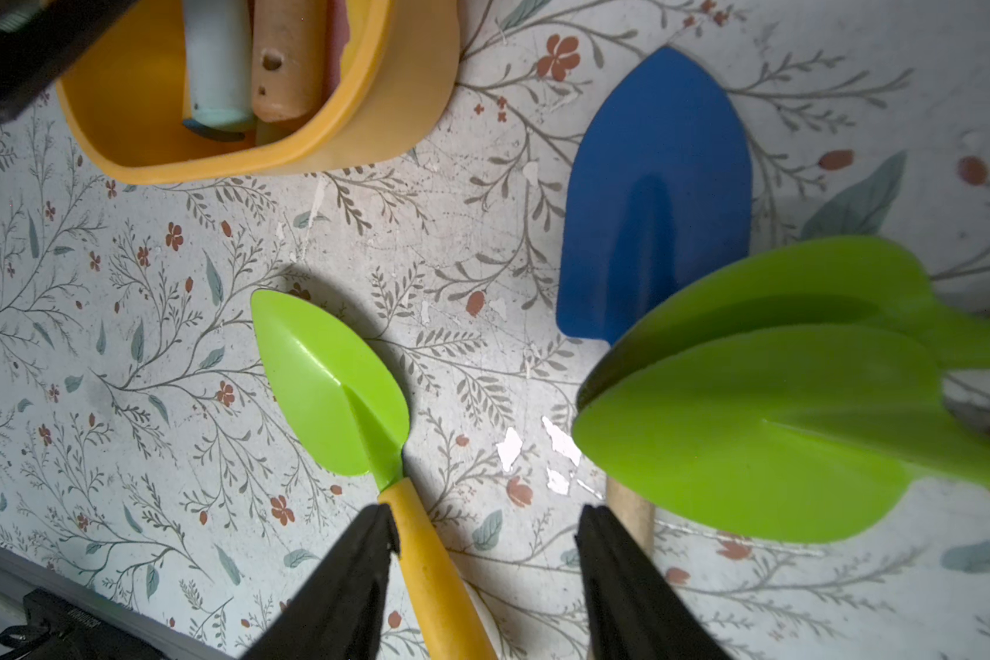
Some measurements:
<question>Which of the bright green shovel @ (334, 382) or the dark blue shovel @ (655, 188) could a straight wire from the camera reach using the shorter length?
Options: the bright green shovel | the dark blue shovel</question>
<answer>the dark blue shovel</answer>
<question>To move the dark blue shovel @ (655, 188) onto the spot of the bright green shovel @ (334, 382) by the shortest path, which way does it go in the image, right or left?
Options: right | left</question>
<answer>left</answer>
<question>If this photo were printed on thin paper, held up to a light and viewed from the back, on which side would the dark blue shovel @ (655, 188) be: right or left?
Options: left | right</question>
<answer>left</answer>
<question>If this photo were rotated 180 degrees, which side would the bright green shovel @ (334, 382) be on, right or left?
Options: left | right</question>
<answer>right</answer>
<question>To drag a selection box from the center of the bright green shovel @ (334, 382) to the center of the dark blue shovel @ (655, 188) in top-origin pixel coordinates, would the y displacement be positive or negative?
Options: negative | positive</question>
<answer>negative</answer>
